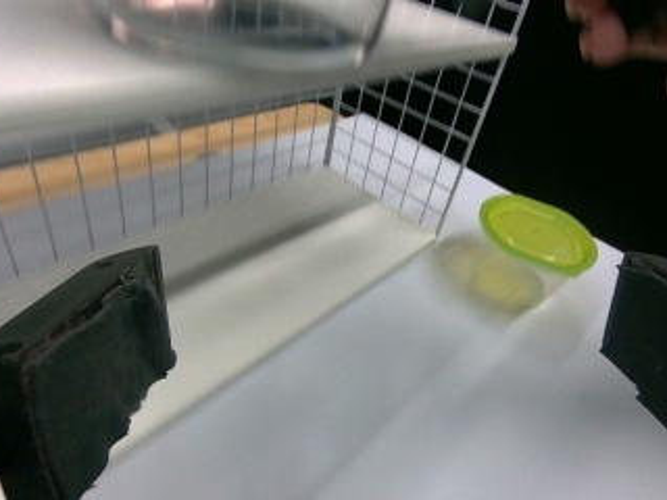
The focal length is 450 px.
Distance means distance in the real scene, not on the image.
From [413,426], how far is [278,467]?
0.091m

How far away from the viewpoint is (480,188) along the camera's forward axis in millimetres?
565

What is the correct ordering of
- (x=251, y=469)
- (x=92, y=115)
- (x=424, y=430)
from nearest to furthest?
(x=92, y=115)
(x=251, y=469)
(x=424, y=430)

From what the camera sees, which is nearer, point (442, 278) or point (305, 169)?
point (442, 278)

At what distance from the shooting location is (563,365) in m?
0.356

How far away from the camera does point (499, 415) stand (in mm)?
311

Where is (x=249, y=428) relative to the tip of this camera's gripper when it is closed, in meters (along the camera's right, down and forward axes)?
(-0.063, 0.100, 0.160)

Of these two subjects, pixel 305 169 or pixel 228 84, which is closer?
pixel 228 84

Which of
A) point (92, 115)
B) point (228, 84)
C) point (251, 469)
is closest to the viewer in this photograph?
point (92, 115)

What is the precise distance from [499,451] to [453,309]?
124 millimetres

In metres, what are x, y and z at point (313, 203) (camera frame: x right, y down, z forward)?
(-0.019, -0.046, 0.445)

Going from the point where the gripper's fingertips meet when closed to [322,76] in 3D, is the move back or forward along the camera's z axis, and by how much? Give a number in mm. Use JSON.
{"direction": "forward", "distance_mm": 85}

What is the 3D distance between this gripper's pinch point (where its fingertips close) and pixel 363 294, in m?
0.269

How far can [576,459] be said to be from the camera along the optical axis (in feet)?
0.965

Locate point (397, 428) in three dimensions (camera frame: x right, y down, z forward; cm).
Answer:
(4.1, 11.5, 29.0)

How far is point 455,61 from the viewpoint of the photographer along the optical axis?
275 millimetres

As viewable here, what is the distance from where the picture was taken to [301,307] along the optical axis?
34.0 cm

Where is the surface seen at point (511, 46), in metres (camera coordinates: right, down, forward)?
(0.125, -0.143, 0.313)

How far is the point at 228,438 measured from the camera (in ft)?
0.873

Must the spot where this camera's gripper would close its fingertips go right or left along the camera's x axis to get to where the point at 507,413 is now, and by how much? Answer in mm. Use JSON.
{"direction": "right", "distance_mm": 110}

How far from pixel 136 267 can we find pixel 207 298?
0.256 metres

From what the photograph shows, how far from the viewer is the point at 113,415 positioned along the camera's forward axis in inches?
2.89

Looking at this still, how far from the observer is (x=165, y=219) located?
0.389 m

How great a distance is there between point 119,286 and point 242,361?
0.754ft

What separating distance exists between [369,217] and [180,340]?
0.719 ft

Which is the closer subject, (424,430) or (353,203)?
(424,430)

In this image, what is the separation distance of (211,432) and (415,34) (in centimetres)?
26.7
